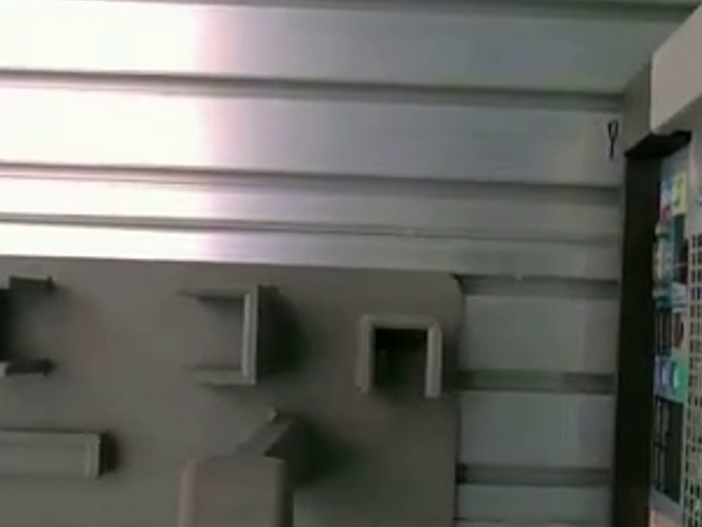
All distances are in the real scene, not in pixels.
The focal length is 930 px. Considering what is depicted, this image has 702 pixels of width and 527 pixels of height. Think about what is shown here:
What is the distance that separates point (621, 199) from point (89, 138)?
226 millimetres

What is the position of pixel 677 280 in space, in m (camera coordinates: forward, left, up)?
(0.341, -0.122, -0.007)

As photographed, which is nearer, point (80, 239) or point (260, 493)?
point (260, 493)

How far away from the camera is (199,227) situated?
0.40 meters

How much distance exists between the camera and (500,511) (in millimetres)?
383

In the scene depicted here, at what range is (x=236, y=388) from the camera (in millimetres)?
384

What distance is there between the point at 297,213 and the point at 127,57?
9.8 centimetres

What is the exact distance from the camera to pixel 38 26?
404mm

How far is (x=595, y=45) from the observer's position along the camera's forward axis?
394 mm

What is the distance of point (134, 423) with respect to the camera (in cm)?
38.5

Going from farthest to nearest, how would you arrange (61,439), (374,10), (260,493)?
(374,10) > (61,439) > (260,493)

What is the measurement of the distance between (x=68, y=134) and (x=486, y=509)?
9.35 inches

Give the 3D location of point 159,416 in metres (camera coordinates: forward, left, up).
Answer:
(0.384, 0.079, -0.063)

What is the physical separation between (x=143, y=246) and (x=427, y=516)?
0.540ft

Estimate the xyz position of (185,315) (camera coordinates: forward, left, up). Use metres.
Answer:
(0.387, 0.068, -0.022)

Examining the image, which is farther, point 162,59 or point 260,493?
point 162,59

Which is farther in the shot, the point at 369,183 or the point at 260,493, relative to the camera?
the point at 369,183

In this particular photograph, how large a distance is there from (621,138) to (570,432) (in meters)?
0.13

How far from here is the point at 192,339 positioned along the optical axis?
38.6 cm

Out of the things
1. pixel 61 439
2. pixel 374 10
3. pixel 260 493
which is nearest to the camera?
pixel 260 493

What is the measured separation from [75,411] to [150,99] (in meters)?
0.14

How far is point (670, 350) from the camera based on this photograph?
34.8 cm

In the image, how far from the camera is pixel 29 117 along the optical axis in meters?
0.40
